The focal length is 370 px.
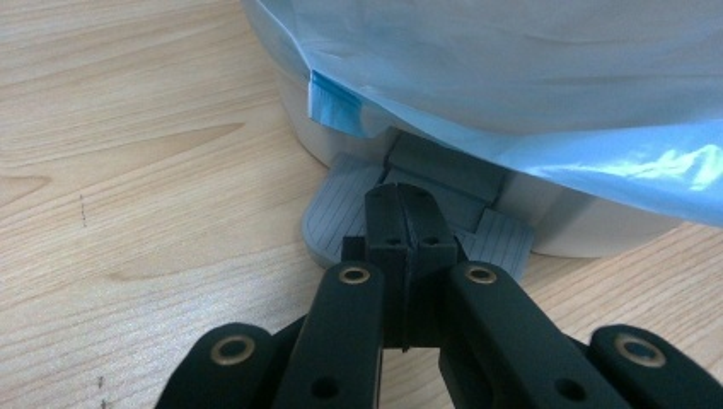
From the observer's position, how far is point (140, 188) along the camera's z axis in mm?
136

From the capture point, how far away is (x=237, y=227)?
12.8cm

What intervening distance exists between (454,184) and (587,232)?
0.135 ft

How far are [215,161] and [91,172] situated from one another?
0.151 feet

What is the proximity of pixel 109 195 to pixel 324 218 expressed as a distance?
87 millimetres

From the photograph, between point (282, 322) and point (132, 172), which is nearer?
point (282, 322)

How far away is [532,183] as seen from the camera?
10.4cm

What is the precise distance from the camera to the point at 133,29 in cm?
19.6

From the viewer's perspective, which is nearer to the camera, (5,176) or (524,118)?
(524,118)

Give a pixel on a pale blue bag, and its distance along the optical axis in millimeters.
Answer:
[527, 94], 66 millimeters

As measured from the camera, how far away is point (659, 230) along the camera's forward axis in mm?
111

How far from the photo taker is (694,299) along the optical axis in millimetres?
119

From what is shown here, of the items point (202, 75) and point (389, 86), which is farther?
point (202, 75)

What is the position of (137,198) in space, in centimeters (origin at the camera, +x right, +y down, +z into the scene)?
(-8.2, -0.2, 13.4)

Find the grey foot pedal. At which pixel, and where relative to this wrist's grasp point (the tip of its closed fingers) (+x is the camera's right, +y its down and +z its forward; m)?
(336, 218), offset (-0.017, 0.002, -0.008)

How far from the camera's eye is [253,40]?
194 millimetres

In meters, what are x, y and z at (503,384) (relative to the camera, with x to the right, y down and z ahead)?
(0.020, 0.025, 0.051)

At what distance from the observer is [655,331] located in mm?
113

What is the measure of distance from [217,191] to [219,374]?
96 mm
